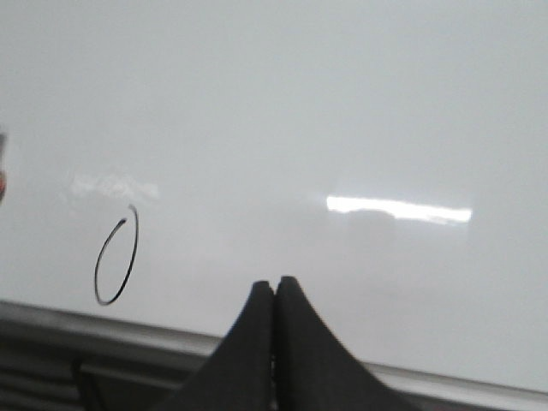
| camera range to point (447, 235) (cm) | 34.5 |
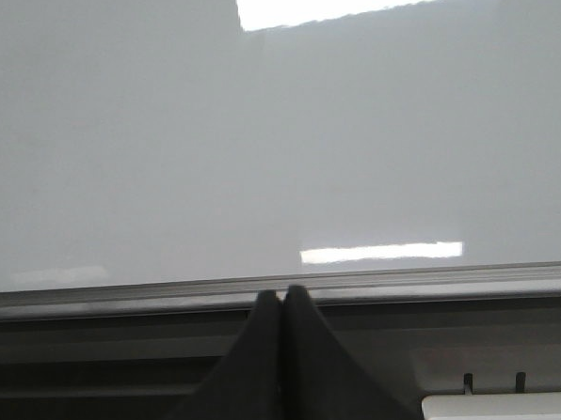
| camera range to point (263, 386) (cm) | 7.3 |
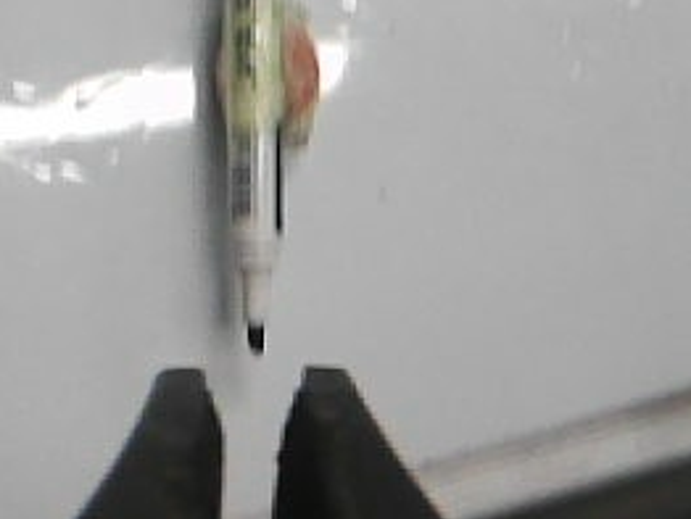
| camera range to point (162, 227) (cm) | 35.0 |
